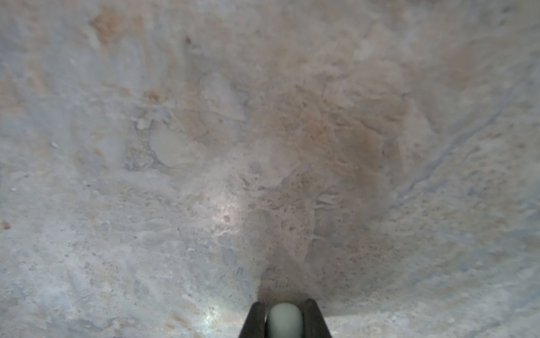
does the mint green earbud at 284,332 sit further than 150 mm away from the lens
True or false?
Answer: False.
How far would I have to move to get from the mint green earbud at 284,332 to the spot at 227,249 in a straight line (mm)?
Answer: ~34 mm.
Is the spot at 227,249 further away from the camera than the spot at 509,154? True or false?
Answer: True.
Guess how far the spot at 499,151 is from the lens. In mm, please.
Answer: ~62 mm.
